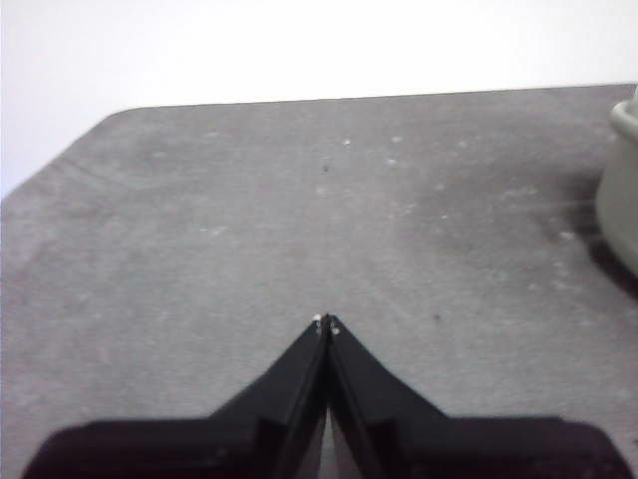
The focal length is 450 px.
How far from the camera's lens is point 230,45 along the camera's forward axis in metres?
0.709

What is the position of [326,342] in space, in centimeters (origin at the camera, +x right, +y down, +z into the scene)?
(0.0, 2.6, 11.2)

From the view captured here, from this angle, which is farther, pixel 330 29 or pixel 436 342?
pixel 330 29

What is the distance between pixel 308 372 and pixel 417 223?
0.333m

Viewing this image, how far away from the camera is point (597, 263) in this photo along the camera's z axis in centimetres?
35.1

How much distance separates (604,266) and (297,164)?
0.331m

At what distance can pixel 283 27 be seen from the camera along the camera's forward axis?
0.699 m

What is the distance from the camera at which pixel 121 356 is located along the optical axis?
0.290 metres

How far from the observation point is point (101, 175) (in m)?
0.528

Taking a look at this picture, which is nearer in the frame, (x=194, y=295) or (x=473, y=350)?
(x=473, y=350)

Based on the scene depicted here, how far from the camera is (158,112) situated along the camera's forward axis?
2.406ft

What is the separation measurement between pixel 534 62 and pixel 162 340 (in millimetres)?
729

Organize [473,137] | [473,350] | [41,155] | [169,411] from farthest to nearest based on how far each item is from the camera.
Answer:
[41,155] → [473,137] → [473,350] → [169,411]

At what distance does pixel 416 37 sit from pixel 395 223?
436 millimetres

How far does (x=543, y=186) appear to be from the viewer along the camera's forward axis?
0.466m

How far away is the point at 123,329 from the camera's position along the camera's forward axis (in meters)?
0.310

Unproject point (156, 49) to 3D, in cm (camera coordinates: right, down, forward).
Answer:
(-26.4, -29.6, 70.6)
